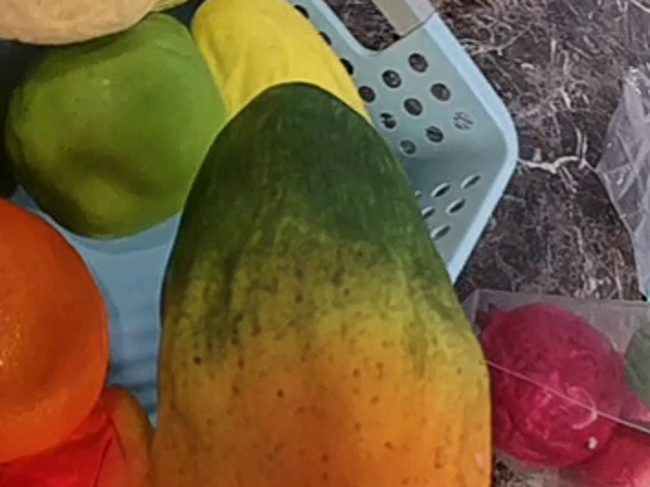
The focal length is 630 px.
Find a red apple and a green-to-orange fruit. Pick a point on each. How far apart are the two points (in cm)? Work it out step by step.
Red apple: at (639, 484), depth ≈ 21.3 cm
Green-to-orange fruit: at (322, 449), depth ≈ 6.6 cm
Gap across the image ≈ 16.4 cm
Depth gap = 21.3 - 6.6 = 14.7 cm
Distance = sqrt(gap across the image^2 + depth gap^2) = sqrt(16.4^2 + 14.7^2) = 22.0 cm
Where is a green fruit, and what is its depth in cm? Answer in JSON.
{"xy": [112, 122], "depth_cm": 16.8}
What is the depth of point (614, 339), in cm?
23.7
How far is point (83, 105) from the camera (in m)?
0.167
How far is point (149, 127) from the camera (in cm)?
17.2
